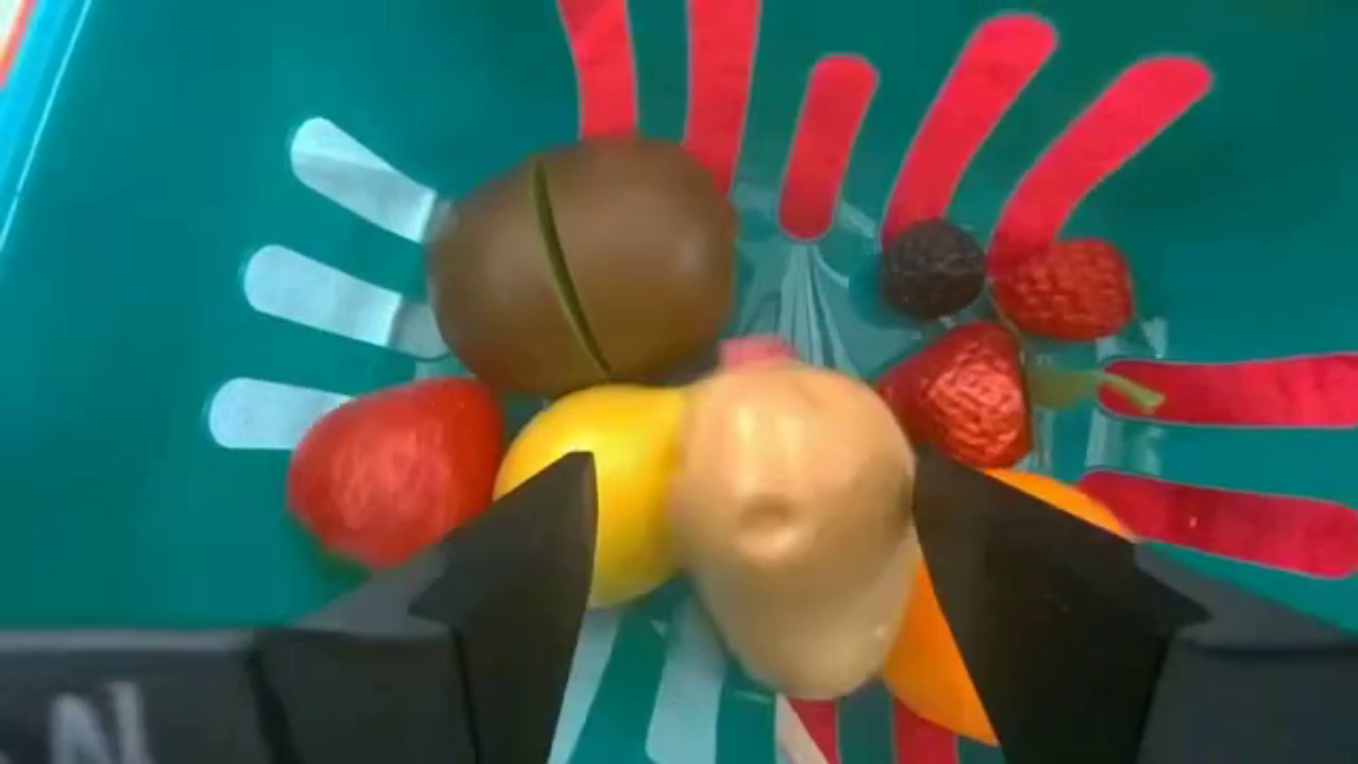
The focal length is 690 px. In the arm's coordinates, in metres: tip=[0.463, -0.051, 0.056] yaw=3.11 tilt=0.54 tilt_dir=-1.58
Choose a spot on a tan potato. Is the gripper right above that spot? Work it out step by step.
Tan potato: pixel (796, 521)
Spot straight below the gripper: (744, 496)
Offset right in the image ~ 0.008 m
Offset up in the image ~ -0.004 m
Image right, in the arm's axes = (cos(yaw), sin(yaw)) = (cos(3.11), sin(3.11)) = (-1.000, 0.032)
Image up, in the arm's axes = (-sin(yaw), cos(yaw)) = (-0.032, -1.000)
Move = offset right * image right + offset up * image up = 0.008 * (-1.000, 0.032) + (-0.004) * (-0.032, -1.000) = (-0.008, 0.004) m
Goal = tip + move = (0.463, -0.051) + (-0.008, 0.004) = (0.455, -0.047) m
Distance to move = sqrt((-0.008)**2 + 0.004**2) = 0.009 m
Lined up (within 0.02 m)? 0.009 < 0.02, so yes
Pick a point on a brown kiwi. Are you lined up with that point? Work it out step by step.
Brown kiwi: pixel (582, 264)
Spot straight below the gripper: (744, 496)
Offset right in the image ~ -0.028 m
Offset up in the image ~ 0.042 m
Image right, in the arm's axes = (cos(yaw), sin(yaw)) = (cos(3.11), sin(3.11)) = (-1.000, 0.032)
Image up, in the arm's axes = (-sin(yaw), cos(yaw)) = (-0.032, -1.000)
Move = offset right * image right + offset up * image up = -0.028 * (-1.000, 0.032) + 0.042 * (-0.032, -1.000) = (0.027, -0.043) m
Goal = tip + move = (0.463, -0.051) + (0.027, -0.043) = (0.490, -0.094) m
Distance to move = sqrt(0.027**2 + (-0.043)**2) = 0.051 m
Lined up (within 0.02 m)? 0.051 >= 0.02, so no
